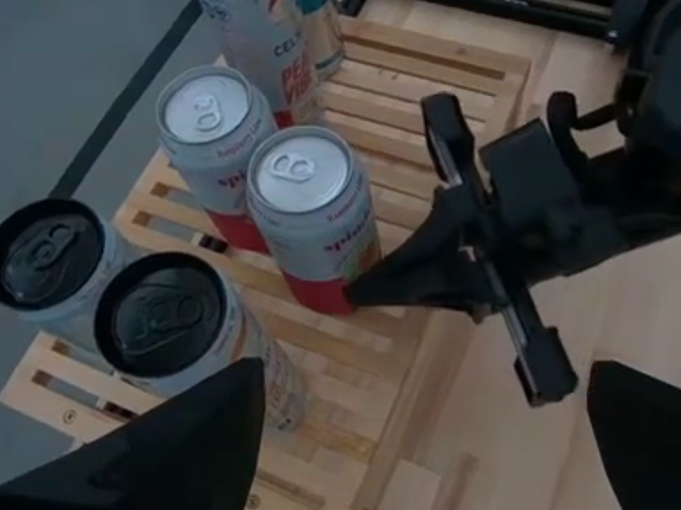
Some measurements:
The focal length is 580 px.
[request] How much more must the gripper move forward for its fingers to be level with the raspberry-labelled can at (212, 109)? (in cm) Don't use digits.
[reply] Twenty-three centimetres
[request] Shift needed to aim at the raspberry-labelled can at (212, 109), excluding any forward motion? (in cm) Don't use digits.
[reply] Left: eleven centimetres, up: four centimetres
